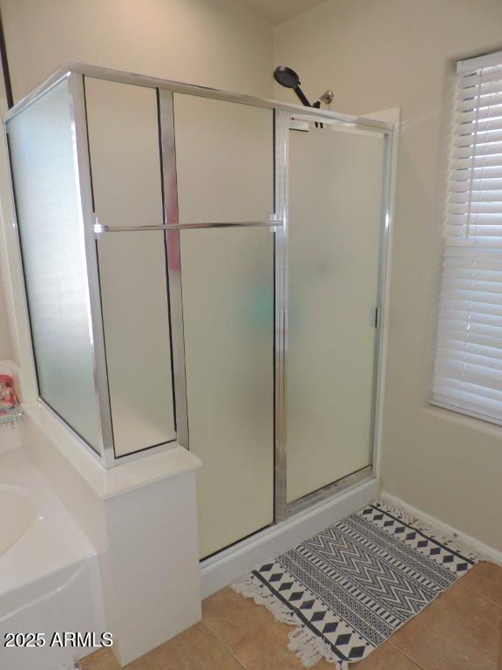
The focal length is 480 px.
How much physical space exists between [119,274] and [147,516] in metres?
0.76

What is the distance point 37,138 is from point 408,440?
199 cm

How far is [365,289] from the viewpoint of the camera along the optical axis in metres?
2.22

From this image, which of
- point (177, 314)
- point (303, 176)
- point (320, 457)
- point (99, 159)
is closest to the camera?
point (99, 159)

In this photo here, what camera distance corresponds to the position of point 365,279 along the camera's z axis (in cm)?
221

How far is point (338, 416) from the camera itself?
225 cm

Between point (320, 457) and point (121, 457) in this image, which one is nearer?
point (121, 457)

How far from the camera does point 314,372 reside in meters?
2.09

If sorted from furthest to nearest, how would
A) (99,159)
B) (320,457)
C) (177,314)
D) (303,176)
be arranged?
1. (320,457)
2. (303,176)
3. (177,314)
4. (99,159)

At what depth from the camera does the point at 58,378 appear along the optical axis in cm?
181

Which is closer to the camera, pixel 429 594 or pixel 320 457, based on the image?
pixel 429 594

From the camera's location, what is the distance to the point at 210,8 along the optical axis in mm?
2271

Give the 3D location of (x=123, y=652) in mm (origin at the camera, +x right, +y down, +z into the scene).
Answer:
(-413, 1028, 1547)

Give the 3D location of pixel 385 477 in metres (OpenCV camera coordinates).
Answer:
(0.69, 0.73, 2.44)

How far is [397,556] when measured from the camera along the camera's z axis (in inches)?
80.9

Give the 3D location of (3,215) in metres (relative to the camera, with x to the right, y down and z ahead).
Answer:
(-0.97, -0.47, 1.88)

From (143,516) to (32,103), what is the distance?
53.7 inches

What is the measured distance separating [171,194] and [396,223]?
1.15 m

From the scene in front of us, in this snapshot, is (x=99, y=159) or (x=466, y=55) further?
(x=466, y=55)

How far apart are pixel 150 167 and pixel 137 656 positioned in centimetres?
158

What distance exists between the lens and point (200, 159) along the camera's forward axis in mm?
1543

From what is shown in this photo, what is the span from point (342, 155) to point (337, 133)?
9 cm

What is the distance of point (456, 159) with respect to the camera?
1.98 metres
